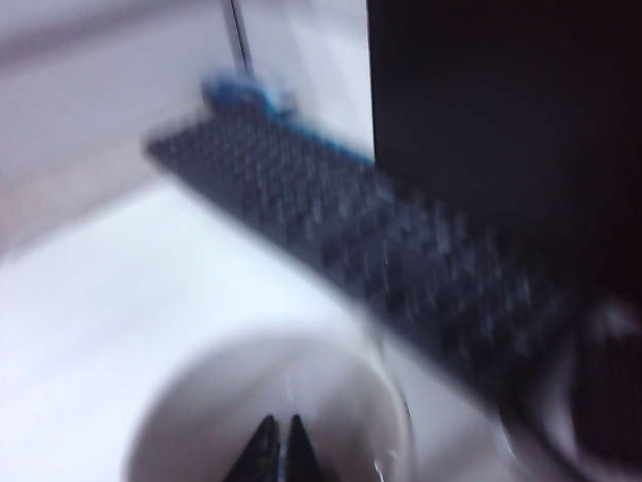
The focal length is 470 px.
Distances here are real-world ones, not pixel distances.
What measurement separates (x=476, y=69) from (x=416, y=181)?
8.3 cm

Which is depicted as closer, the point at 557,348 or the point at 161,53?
the point at 557,348

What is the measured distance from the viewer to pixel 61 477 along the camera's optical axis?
26.3 centimetres

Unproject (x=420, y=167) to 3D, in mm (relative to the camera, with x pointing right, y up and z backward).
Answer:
(56, 42, -266)

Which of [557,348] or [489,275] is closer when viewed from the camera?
[557,348]

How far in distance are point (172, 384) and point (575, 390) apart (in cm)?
20.4

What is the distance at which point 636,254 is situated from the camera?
0.183 m

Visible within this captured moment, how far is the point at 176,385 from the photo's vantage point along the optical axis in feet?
0.499

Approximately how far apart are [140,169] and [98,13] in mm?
195

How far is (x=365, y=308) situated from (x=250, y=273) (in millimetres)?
108

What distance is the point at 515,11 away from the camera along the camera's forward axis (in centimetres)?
17.7

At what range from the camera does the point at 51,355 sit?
32.9cm

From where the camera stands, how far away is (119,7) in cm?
60.1

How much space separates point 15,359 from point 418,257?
0.286m

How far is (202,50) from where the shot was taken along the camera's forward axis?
0.696 m

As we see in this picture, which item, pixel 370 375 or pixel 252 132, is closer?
pixel 370 375

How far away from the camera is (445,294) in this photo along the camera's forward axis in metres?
0.293

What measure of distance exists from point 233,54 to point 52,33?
25.0cm

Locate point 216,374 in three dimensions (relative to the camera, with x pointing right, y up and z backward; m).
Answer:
(-0.035, -0.045, -0.160)

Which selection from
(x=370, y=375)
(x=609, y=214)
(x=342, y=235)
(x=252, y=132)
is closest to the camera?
(x=370, y=375)

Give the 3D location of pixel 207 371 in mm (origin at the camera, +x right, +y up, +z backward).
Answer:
(-38, -43, -158)

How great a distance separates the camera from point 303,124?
1.614ft

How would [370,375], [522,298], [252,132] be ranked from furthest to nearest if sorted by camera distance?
[252,132] → [522,298] → [370,375]
